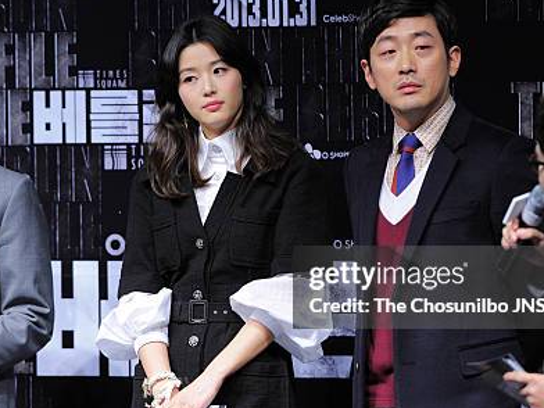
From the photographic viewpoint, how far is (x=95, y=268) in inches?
381

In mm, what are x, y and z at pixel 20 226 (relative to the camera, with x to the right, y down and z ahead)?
(-797, 72, 7903)

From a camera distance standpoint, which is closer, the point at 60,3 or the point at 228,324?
the point at 228,324

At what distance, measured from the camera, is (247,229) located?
749cm

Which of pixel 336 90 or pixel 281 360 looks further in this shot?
pixel 336 90

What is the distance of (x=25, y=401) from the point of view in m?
9.73

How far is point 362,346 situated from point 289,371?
23cm

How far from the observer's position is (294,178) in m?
7.63

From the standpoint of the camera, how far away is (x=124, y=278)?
304 inches

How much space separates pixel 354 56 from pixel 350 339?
1070 mm

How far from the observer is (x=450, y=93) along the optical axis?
8541mm

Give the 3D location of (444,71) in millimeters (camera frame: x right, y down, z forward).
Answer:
(531, -408, 7717)

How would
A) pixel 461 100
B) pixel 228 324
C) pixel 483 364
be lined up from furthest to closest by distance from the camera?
pixel 461 100 → pixel 228 324 → pixel 483 364

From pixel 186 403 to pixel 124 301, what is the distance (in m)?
0.59

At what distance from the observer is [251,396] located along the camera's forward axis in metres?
7.31

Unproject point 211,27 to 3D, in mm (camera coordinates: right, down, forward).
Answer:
(-189, -553, 7826)

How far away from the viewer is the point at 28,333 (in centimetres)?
774

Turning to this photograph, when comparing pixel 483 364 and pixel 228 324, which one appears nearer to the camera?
pixel 483 364

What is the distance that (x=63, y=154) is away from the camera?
383 inches

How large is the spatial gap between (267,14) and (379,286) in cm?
223

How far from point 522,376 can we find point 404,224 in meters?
1.48

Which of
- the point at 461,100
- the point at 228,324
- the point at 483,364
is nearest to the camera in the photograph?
the point at 483,364

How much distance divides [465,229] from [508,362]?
118 cm
